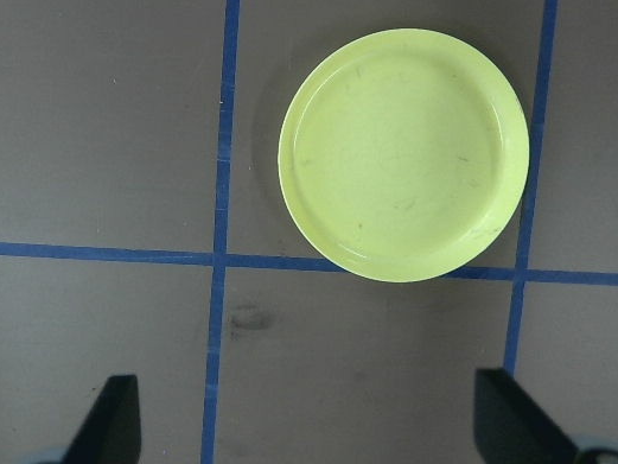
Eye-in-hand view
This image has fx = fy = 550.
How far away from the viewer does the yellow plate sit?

about 0.417 metres

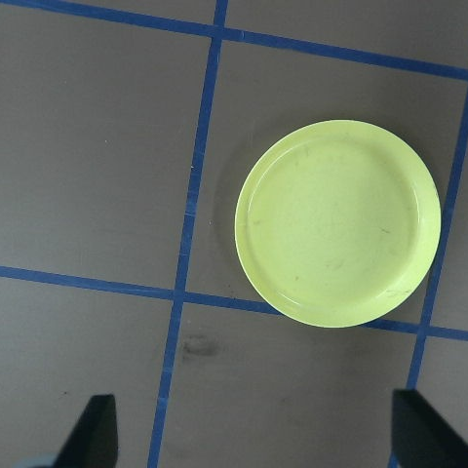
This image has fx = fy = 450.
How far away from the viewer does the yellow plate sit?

about 0.417 metres

